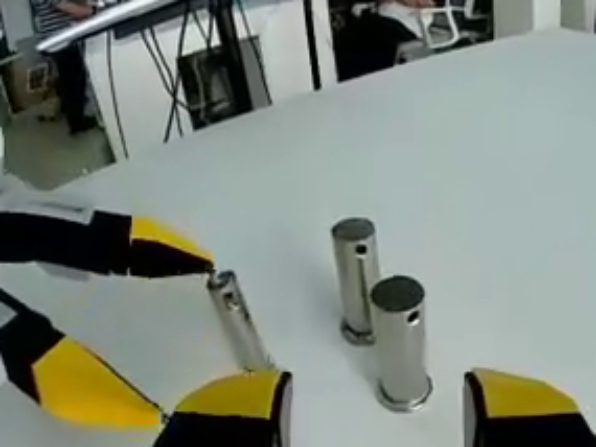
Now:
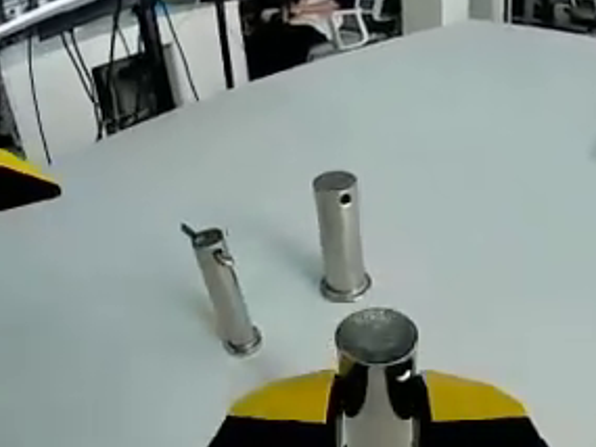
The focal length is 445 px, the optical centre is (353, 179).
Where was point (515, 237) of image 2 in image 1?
[549, 288]
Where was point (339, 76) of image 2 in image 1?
[412, 87]
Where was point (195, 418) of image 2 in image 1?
hidden
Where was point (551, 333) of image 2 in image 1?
hidden
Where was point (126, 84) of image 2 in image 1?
[213, 72]
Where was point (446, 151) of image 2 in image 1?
[501, 182]
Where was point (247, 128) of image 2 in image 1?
[313, 139]
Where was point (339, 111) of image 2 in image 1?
[403, 128]
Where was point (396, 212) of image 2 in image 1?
[435, 248]
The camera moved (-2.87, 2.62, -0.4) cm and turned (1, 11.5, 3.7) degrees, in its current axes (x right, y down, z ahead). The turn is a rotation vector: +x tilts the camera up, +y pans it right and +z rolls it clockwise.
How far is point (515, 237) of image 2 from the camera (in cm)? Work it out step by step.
Match in image 1: (549, 288)
Lens distortion: too large to triangulate
Estimated depth ≈ 25.1 cm
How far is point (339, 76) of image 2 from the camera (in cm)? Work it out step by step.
Match in image 1: (412, 87)
Lens distortion: small
Corrected for the turn = (412, 87) rotated by (-1, -11.5, -3.7) degrees = (317, 95)
Disparity in x = 317 − 339 = -22 px
Pixels from centre = 317 − 353 = -36 px
Depth = (focal length × move right − pixels from centre × move ahead) / disparity = (445 × (-2.87) − (-36) × (-0.4)) / (-22) = (-1277.15 − 14.4) / (-22) = -1291.55 / (-22) = 58.7 cm
